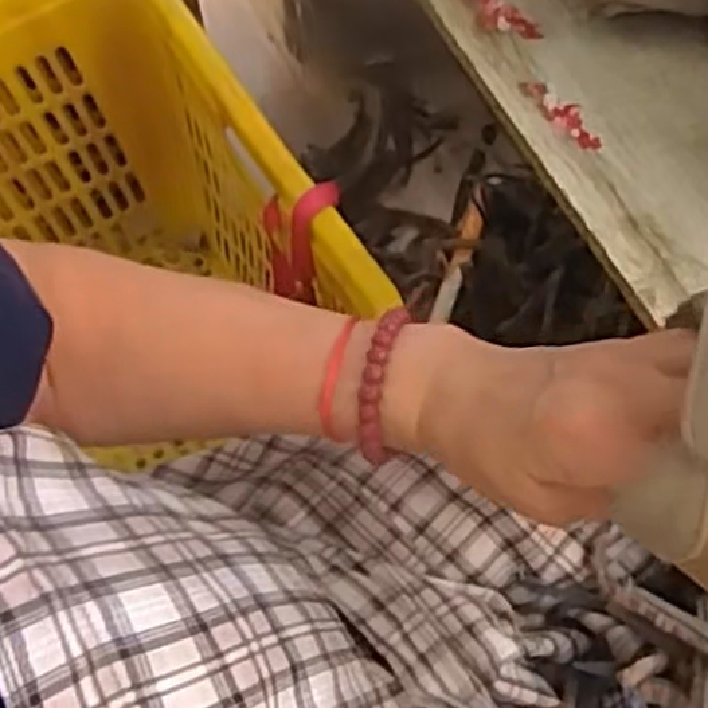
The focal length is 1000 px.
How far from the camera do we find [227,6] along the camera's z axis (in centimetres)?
142.3

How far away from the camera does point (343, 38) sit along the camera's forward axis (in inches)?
47.37

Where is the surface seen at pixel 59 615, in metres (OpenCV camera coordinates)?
(-0.068, 0.061, 0.246)

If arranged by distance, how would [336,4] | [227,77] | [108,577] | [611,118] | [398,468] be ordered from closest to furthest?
[108,577], [398,468], [611,118], [227,77], [336,4]

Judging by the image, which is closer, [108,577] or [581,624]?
[108,577]

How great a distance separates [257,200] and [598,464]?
613mm

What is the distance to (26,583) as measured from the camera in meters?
0.244

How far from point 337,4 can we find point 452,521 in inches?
32.10

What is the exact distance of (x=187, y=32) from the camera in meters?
0.869

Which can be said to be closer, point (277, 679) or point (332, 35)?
point (277, 679)

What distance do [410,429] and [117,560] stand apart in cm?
13.7

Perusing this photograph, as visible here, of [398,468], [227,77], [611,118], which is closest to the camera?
[398,468]

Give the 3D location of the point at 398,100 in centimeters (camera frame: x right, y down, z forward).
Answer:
(6.0, -33.5, 132.2)

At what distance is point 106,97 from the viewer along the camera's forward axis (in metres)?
1.029

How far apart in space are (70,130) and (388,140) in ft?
1.371

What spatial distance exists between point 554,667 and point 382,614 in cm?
12.8

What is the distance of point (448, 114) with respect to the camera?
1.300 meters

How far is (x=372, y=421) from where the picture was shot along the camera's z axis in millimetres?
383

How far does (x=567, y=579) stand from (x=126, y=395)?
26.8 cm

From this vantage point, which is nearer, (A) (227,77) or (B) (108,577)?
(B) (108,577)

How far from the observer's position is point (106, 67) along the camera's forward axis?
0.983m

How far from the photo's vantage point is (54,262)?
43.1 cm

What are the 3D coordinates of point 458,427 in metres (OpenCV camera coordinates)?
(0.038, 0.026, 0.360)
